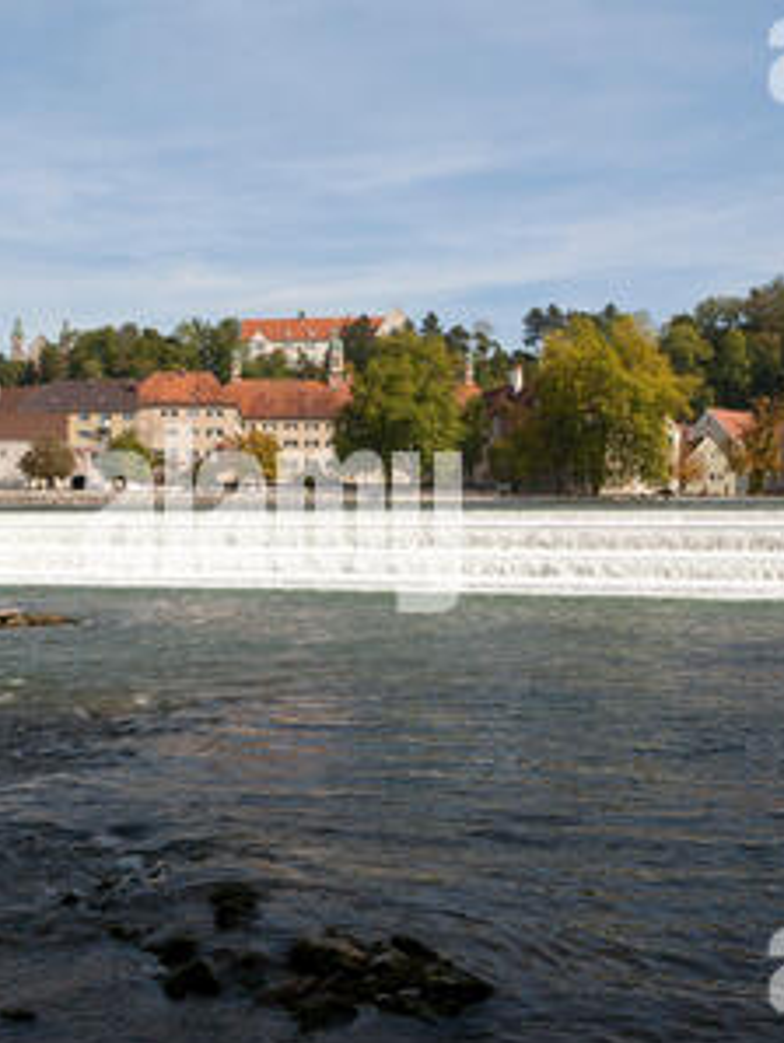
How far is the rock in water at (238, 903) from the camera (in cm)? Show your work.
Endpoints: (206, 899), (262, 899)
Actual size ~ 26.4 cm
Size in the image = 262 - 206 = 56 px
Focal length ~ 1310 px
Distance from the camera = focal length * actual size / size in the image = 1310 * 26.4 / 56 = 617.6 cm
